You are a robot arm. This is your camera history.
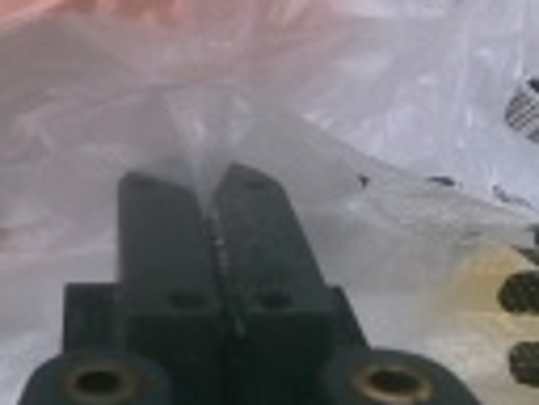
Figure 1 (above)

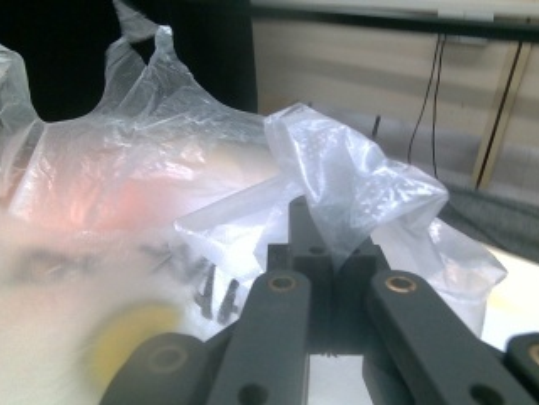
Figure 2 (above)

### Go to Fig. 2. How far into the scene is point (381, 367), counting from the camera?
Approximately 2.7 inches.

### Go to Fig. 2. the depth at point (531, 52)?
That's 43.4 inches.

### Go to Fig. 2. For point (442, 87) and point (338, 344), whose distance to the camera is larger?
Probably point (442, 87).

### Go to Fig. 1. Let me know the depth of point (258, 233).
Maybe 3.8 inches.

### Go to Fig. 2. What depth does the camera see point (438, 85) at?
About 51.6 inches.

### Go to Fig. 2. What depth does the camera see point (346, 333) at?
It's 3.2 inches away.

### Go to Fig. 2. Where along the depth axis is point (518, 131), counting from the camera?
Close to 49.1 inches.

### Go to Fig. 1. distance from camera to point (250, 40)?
Depth: 12.3 inches.

